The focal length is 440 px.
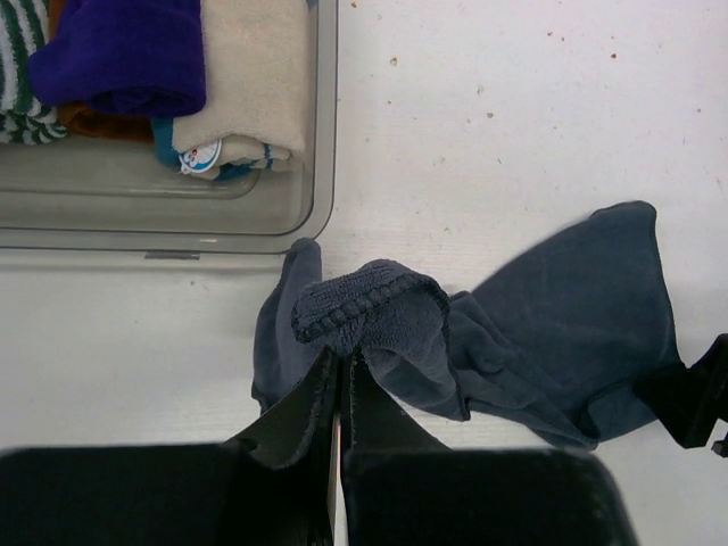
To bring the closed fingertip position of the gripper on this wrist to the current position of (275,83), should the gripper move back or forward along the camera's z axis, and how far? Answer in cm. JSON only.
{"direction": "forward", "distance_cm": 17.5}

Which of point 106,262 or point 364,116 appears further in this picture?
point 364,116

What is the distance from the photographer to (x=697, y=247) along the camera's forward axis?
1.554 feet

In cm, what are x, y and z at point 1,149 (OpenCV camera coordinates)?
(-30.4, -10.4, 36.0)

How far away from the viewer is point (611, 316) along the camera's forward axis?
0.450 m

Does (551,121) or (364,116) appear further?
(551,121)

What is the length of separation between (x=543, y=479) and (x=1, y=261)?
1.485ft

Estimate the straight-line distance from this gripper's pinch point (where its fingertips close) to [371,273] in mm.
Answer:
29

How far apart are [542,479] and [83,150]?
0.441 m

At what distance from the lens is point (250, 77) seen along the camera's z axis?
1.037 ft

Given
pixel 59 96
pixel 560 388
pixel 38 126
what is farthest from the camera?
pixel 560 388

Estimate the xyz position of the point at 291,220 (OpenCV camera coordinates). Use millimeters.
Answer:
(-72, -51, 398)

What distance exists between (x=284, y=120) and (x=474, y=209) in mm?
201

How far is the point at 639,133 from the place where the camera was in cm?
46.9

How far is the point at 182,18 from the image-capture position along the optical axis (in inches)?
11.43

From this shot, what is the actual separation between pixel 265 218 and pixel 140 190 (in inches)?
4.24

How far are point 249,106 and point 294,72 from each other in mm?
48

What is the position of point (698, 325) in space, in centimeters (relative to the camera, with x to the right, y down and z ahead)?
(35.0, 5.3, 46.8)

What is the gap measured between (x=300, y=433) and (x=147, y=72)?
27.7 centimetres

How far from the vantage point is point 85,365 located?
1.192ft

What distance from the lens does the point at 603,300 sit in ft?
1.474

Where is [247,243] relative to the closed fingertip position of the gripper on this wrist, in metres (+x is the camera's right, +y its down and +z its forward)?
(-0.099, -0.053, 0.235)

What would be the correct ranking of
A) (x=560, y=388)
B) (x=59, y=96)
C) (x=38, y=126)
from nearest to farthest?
(x=59, y=96) < (x=38, y=126) < (x=560, y=388)

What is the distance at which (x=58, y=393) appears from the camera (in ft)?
1.177

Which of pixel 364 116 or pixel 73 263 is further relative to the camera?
pixel 364 116

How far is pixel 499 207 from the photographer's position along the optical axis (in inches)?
17.15

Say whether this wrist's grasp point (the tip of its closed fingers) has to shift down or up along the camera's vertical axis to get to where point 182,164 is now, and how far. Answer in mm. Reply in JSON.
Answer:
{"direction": "up", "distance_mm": 109}
